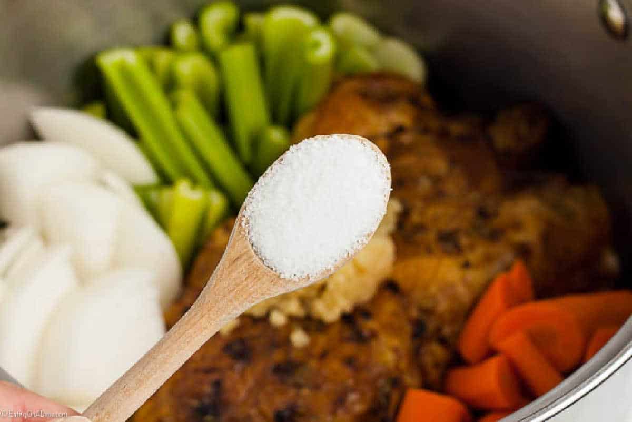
[INFO] measured depth of the celery stalk piece near (151, 114): 45.1 cm.
[INFO] the celery stalk piece near (151, 114) est. width: 1.7 cm.
[INFO] width across the pile of salt on spoon: 3.3 cm.
[INFO] camera-to-white onion wedge near (98, 336) distance: 37.5 cm.
